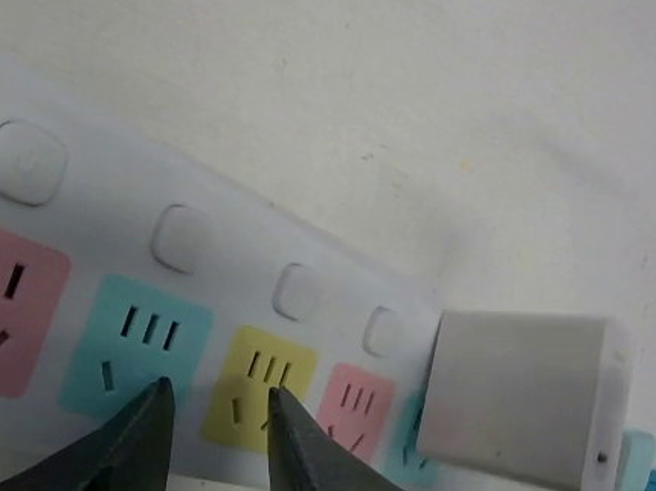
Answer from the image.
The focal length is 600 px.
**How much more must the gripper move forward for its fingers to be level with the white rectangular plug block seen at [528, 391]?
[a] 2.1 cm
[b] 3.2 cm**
[a]

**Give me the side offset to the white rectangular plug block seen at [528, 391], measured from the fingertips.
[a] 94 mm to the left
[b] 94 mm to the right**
[b]

